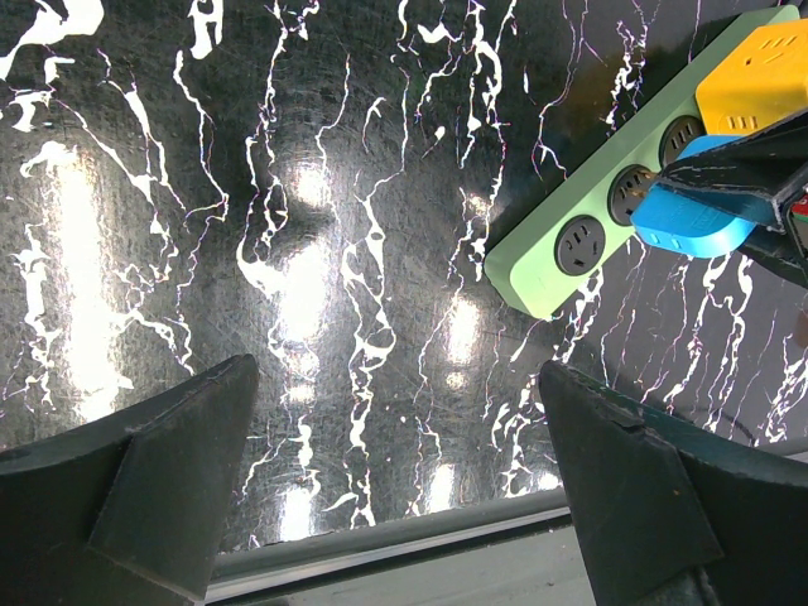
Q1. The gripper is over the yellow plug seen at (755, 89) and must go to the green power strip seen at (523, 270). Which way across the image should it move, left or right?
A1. left

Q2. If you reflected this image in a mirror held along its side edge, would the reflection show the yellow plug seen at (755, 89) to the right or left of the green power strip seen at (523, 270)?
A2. left

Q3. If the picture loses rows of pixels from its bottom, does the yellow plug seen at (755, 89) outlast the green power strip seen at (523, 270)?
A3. yes

